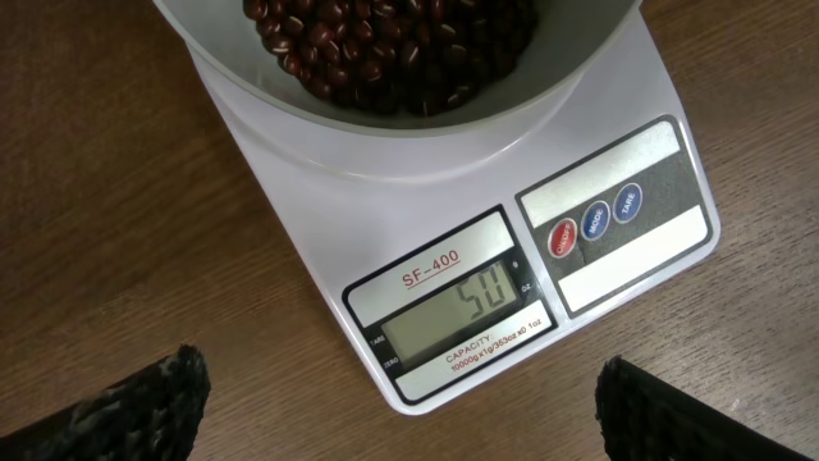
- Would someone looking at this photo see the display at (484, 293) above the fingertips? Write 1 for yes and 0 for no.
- 1.
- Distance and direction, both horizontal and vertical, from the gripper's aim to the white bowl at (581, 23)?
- 0.044 m to the right and 0.073 m up.
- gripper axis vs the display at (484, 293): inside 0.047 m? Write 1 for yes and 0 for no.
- 1
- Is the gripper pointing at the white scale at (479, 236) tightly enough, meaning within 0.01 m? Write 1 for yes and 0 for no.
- 0
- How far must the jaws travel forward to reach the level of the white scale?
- 0.068 m.
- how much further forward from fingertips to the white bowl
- 0.047 m.
